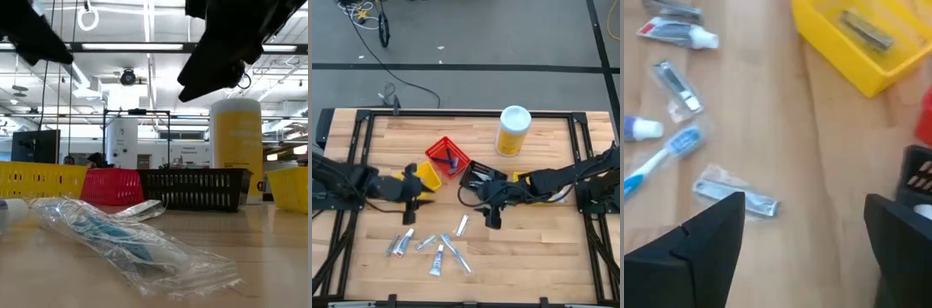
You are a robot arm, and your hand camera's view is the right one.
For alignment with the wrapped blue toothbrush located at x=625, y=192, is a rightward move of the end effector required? Nope
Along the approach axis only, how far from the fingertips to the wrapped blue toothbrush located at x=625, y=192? 4.9 inches
